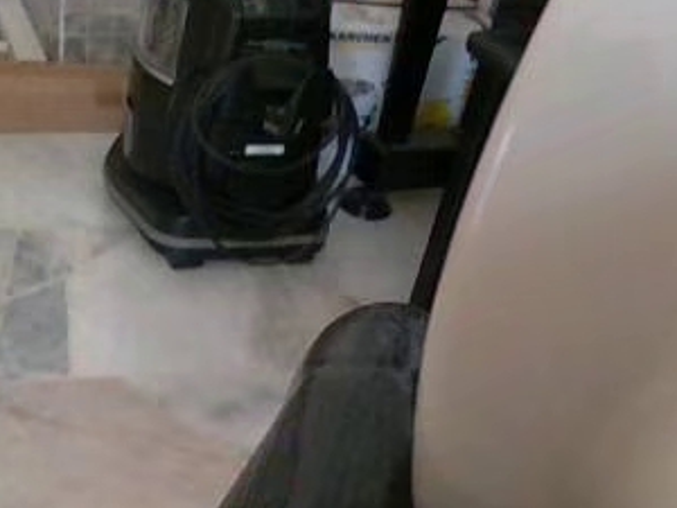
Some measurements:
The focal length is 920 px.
Estimate the real-world distance between the spot at (34,272) and the spot at (59,263). Report lengths in centimeters.
approx. 3.7cm
If I'm looking through this camera, how far away is the spot at (125,129) (centimeters)?
approx. 128.7cm
How long would a straight line from the spot at (253,360) to the spot at (244,10) be (centimeters)?
approx. 41.8cm
Estimate depth: the spot at (253,360). Report lengths in centimeters.
approx. 112.4cm
camera to the spot at (244,10) distance pls
Report lengths in centimeters.
approx. 111.3cm
